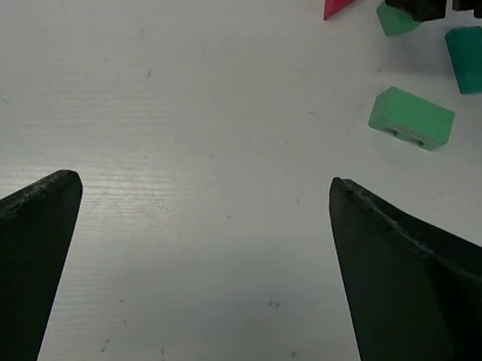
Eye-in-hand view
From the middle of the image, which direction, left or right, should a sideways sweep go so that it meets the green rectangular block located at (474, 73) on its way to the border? Right.
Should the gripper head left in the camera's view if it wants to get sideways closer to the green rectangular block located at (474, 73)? No.
